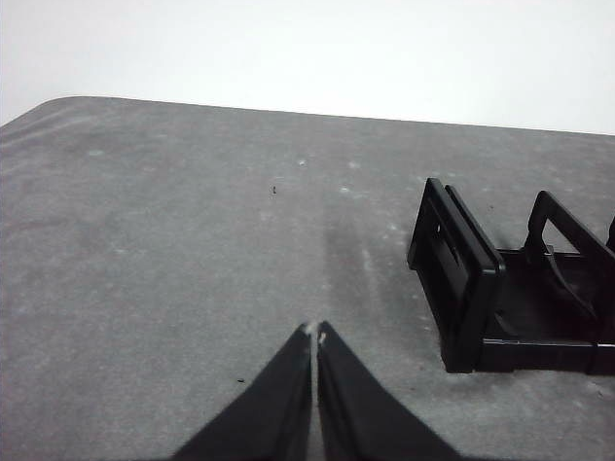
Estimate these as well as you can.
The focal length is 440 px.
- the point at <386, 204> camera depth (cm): 47
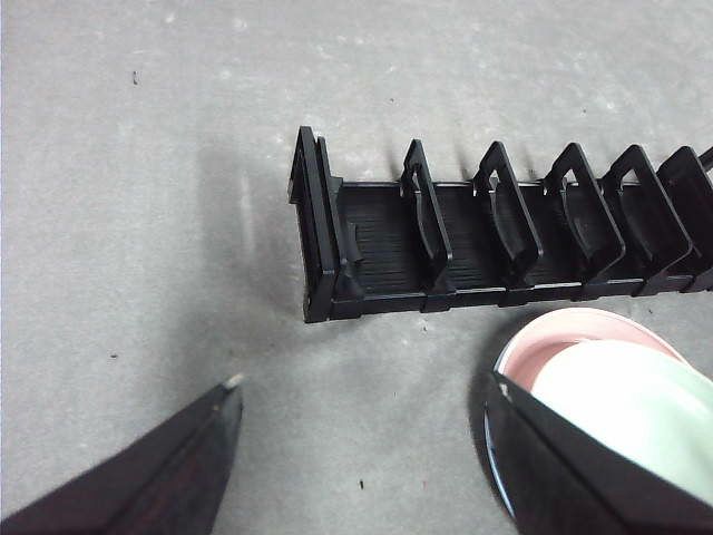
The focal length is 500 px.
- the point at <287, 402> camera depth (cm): 34
